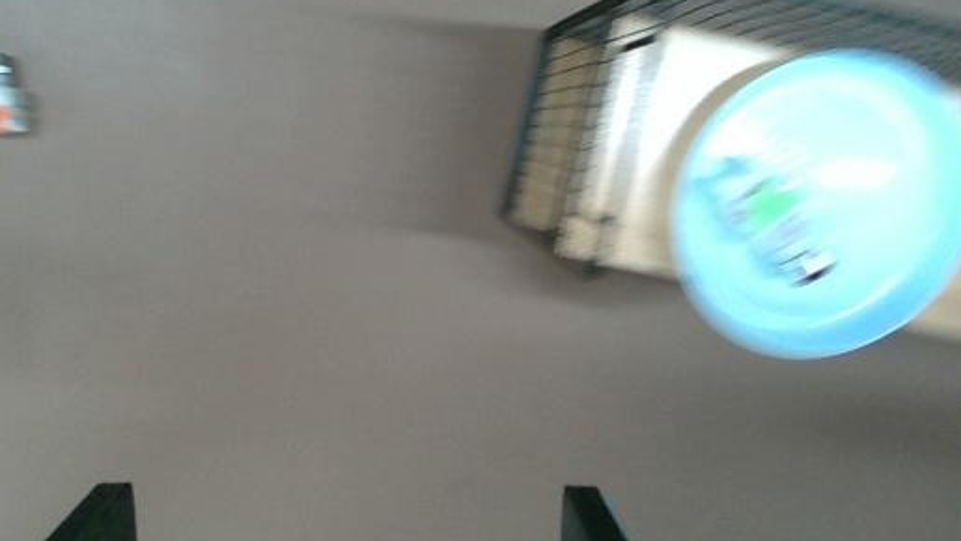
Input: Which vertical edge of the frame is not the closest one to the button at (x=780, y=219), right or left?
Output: Left.
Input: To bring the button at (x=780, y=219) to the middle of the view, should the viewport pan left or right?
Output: Right.
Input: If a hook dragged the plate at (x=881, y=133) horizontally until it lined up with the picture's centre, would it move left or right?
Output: Left.
